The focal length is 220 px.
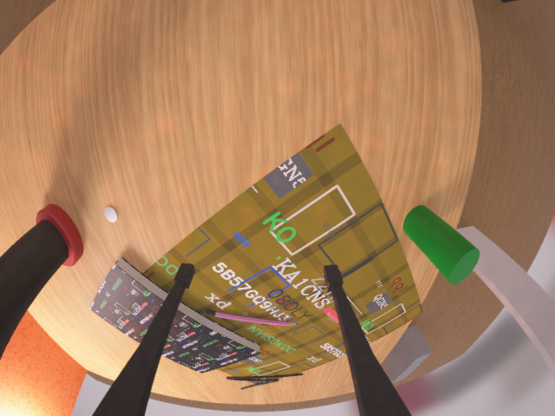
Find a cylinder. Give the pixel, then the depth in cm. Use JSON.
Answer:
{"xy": [441, 243], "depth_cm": 15.5}

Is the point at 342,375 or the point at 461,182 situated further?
the point at 342,375

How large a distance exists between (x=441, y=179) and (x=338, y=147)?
13.6cm

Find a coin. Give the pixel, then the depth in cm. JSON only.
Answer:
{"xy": [111, 214], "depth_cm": 18.5}

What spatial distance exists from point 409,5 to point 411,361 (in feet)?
7.613

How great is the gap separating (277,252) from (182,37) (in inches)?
8.66

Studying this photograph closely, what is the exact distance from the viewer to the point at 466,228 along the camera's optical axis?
1121mm

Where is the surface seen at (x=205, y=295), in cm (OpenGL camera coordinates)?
(-8.8, -10.7, -24.2)

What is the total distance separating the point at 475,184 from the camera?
0.993 m

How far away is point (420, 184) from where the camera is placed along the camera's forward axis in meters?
0.195

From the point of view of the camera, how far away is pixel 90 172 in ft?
0.543

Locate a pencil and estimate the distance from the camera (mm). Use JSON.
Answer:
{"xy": [249, 318], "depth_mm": 259}

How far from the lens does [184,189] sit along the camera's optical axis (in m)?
0.183

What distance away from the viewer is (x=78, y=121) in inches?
5.54

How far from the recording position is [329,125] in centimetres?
16.7

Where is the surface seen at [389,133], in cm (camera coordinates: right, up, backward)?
(10.2, 6.8, -17.2)

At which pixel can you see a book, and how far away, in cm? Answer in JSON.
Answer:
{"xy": [189, 330], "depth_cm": 25.2}

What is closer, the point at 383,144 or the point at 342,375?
the point at 383,144

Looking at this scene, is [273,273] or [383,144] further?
[273,273]

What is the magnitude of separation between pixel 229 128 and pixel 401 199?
18.1cm

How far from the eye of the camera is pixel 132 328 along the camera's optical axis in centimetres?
25.6
